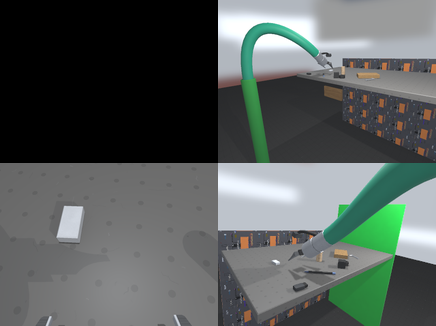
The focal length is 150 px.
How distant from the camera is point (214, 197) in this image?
0.185m

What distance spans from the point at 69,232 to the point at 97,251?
0.114 ft

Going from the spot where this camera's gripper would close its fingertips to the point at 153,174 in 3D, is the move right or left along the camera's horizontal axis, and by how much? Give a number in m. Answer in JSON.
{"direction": "right", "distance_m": 0.058}

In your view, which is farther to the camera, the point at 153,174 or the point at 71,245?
the point at 153,174

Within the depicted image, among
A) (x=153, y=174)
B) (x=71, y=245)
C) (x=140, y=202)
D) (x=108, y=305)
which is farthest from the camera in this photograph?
(x=153, y=174)

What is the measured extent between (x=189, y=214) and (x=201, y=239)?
3.3 cm

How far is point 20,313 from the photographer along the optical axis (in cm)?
13.5

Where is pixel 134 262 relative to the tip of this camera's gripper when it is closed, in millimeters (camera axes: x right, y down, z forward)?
(24, -28, 58)

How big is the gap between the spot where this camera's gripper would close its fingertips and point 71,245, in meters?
0.091

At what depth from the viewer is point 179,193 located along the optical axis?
0.619 ft

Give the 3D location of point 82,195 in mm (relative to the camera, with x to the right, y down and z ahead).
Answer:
(-34, -62, 192)

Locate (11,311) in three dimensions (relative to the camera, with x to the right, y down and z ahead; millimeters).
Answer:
(-88, 61, 135)

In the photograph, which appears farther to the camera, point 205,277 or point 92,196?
point 92,196

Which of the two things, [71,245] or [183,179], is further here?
[183,179]

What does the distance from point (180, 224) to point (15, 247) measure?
18.5 centimetres

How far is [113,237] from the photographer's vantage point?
0.165 m

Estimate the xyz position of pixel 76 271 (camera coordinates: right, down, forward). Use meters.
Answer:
(-0.033, 0.027, 0.149)

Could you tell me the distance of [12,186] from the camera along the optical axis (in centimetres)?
20.2

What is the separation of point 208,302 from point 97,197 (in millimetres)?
162

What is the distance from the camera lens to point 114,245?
0.161m

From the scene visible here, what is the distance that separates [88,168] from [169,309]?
201mm

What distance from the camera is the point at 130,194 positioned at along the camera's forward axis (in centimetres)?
19.0

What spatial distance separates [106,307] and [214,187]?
7.74 inches

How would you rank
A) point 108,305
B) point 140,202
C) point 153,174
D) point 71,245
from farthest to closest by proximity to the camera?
point 153,174, point 140,202, point 71,245, point 108,305

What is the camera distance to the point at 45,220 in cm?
17.7

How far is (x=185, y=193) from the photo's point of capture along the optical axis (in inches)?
7.42
